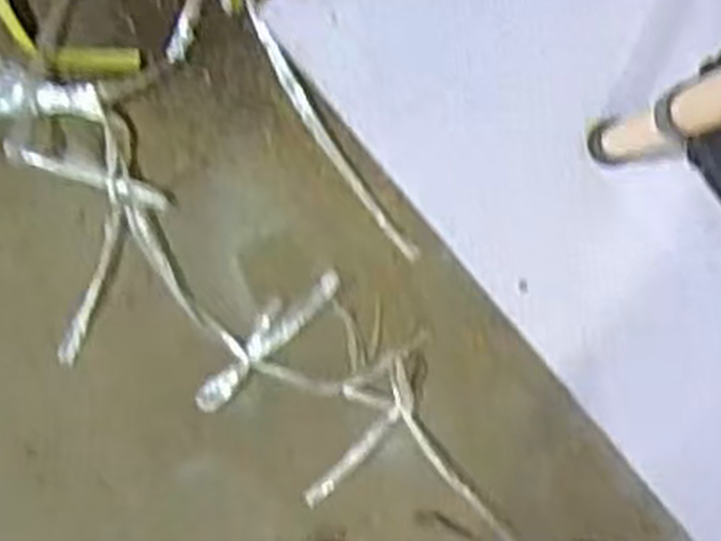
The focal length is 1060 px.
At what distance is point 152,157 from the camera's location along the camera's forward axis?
895mm

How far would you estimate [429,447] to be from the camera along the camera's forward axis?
0.909 metres

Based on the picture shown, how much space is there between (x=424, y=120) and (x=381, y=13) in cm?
8.8

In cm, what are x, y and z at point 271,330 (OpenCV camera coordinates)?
(-7.0, 5.0, 89.9)

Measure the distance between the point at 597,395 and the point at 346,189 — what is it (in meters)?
0.270

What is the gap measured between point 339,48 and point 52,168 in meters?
0.245

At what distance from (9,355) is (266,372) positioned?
0.203 m

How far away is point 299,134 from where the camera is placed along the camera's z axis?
0.897 m

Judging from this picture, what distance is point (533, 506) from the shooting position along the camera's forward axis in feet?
2.979

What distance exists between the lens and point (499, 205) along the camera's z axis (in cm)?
85.7

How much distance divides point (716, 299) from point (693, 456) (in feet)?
0.436

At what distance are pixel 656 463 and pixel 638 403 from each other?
0.054 m

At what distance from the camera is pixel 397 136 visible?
856mm

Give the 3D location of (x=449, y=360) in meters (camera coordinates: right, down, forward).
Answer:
(0.078, 0.076, 0.897)

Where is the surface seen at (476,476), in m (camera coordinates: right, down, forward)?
(0.102, 0.178, 0.912)

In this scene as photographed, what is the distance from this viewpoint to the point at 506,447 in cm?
90.5

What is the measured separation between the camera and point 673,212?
0.850 metres

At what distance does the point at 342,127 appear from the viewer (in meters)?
0.877
